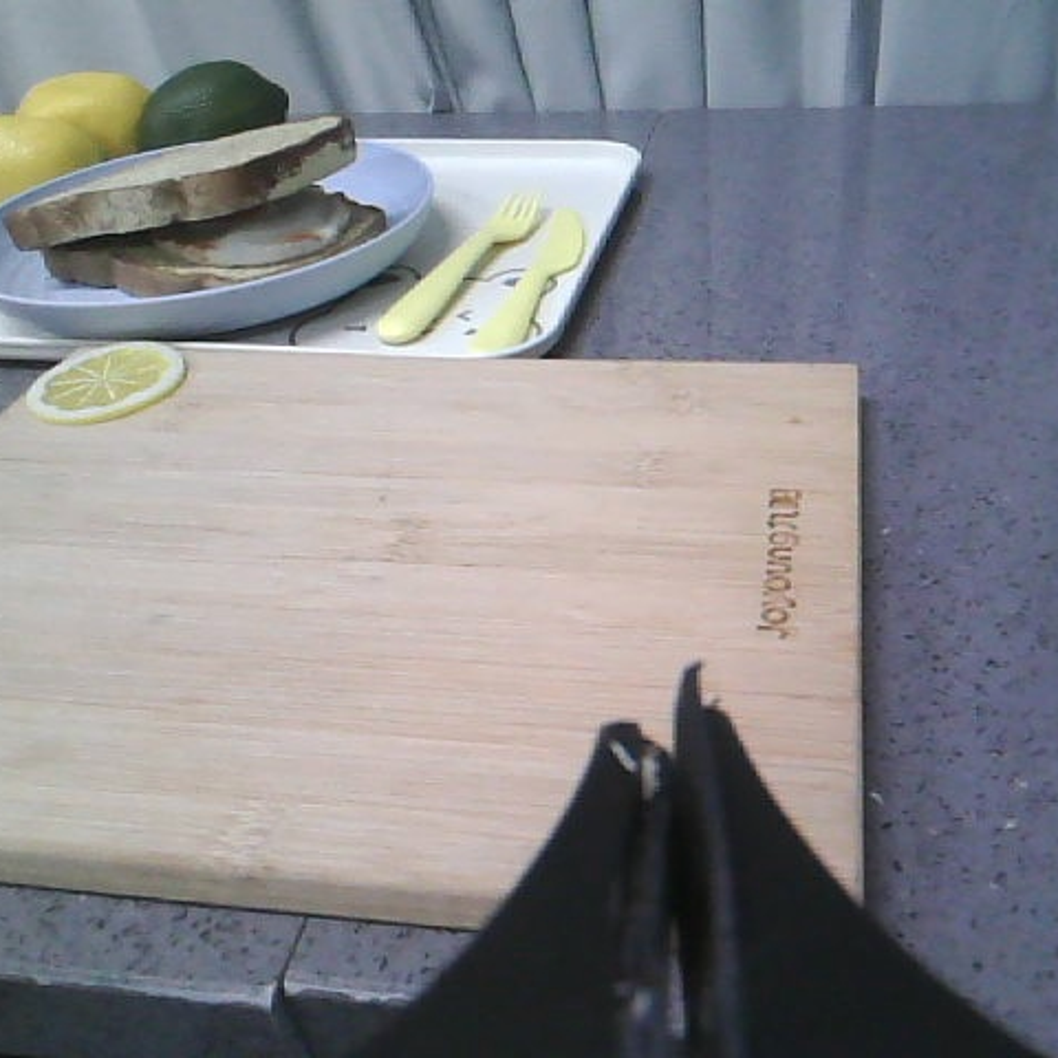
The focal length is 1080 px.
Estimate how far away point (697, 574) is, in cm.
32.3
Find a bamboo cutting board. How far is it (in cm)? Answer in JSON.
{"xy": [305, 627], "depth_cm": 31.6}
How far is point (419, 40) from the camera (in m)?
0.74
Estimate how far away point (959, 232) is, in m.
0.55
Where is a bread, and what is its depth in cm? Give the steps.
Pixel: (217, 177)
Endpoints: (4, 223), (356, 147)
Apparent size = √((356 − 4)² + (223 − 147)²) = 360 px
True size ≈ 16.6 cm
Distance from the camera = focal length × true size / apparent size = 1080 × 16.6 / 360 = 49.8 cm
